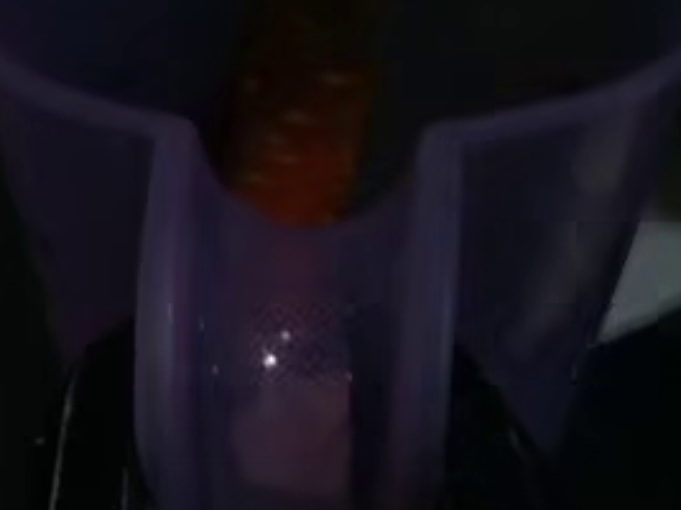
The real-world distance between point 190,363 and point 225,371 is approximately 0.3 centimeters.
In camera coordinates, point 128,340 has a depth of 8.6 centimeters.
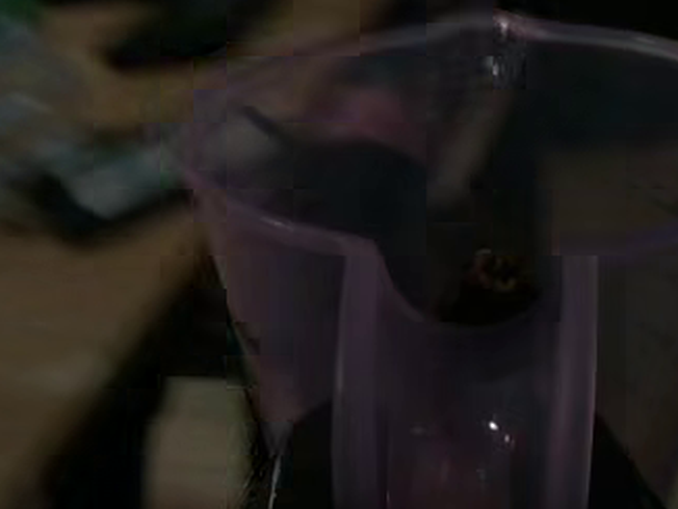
The real-world distance between point 123,362 and point 46,451 is approximately 4.0 centimeters.
In camera coordinates, point 7,435 has a depth of 25.5 centimeters.
